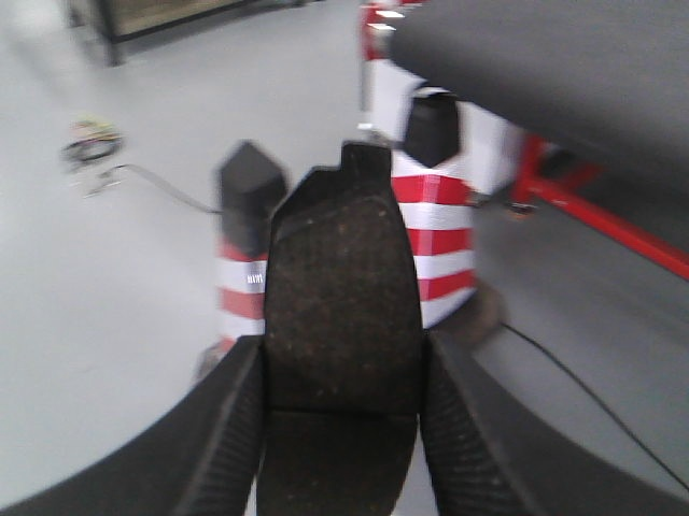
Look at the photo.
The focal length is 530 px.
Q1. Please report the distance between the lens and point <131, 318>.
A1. 147.0cm

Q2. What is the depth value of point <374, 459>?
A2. 13.4cm

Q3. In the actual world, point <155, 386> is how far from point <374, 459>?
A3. 130.1cm

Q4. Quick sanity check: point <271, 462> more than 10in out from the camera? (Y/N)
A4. N

